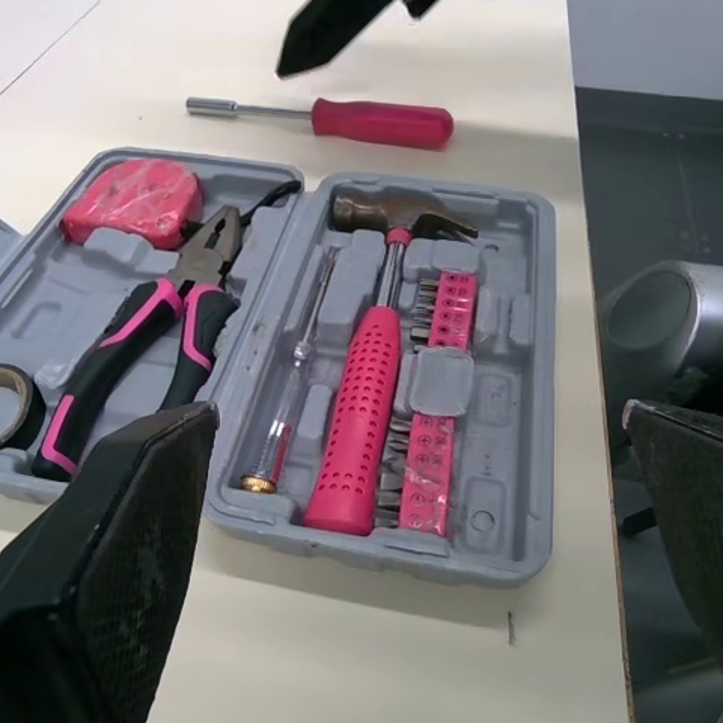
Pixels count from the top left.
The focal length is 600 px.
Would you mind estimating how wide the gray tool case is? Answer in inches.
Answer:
5.1
